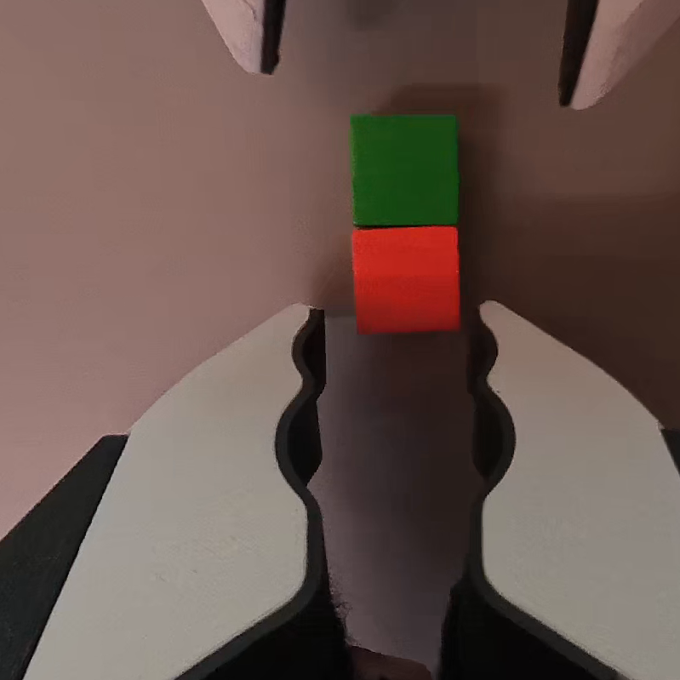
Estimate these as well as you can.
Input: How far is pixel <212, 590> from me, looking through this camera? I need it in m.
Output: 0.073
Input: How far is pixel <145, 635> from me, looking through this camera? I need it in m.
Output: 0.069
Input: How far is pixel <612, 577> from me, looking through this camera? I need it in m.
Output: 0.070
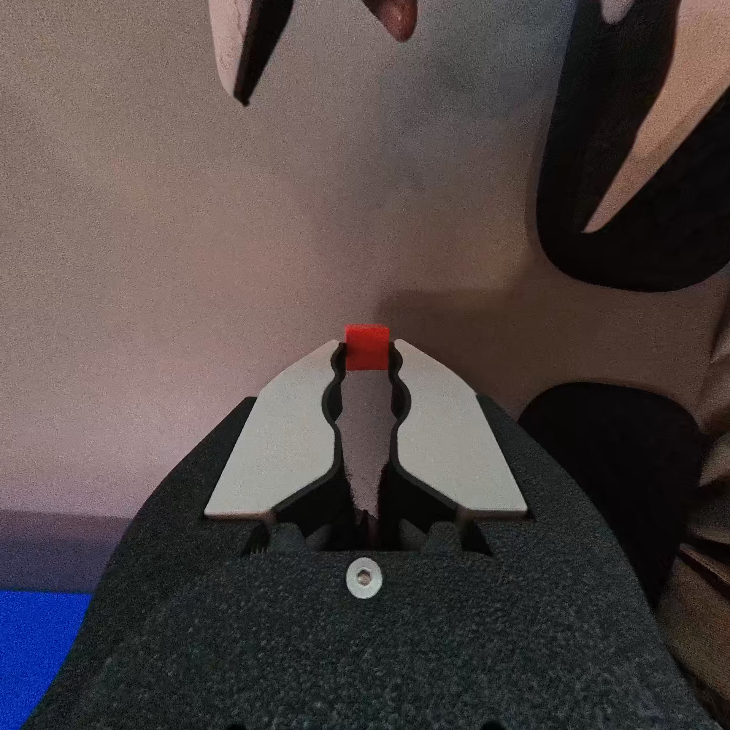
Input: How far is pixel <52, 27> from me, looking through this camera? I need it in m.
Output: 0.152
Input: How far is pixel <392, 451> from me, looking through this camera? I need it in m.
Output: 0.076
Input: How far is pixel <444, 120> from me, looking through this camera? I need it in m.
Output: 0.172
